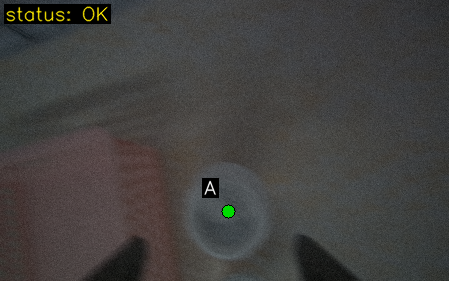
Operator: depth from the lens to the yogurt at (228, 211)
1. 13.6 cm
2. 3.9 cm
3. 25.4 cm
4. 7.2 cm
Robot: 1
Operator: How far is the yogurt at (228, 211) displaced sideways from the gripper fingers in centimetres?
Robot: Right by 0.5 cm
